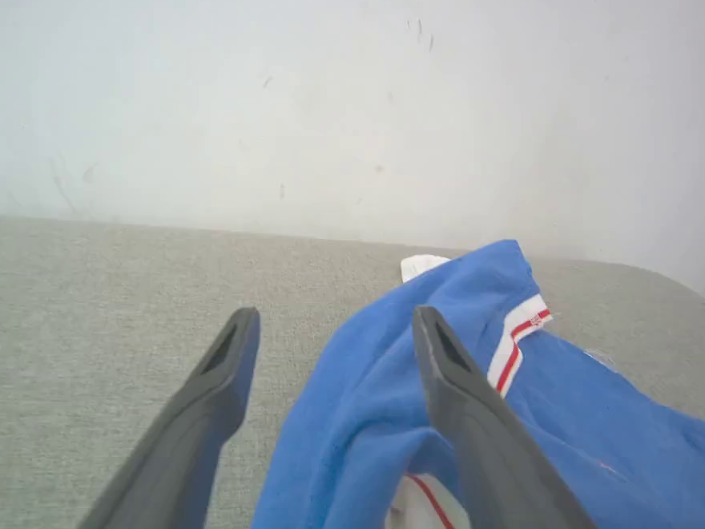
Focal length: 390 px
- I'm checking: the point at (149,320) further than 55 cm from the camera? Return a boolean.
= false
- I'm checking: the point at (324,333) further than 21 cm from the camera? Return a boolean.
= true
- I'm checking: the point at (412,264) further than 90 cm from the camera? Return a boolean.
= false
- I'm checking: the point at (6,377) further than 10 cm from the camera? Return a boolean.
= true
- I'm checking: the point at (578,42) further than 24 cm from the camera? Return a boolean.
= true
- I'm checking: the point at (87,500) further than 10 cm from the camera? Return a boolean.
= true
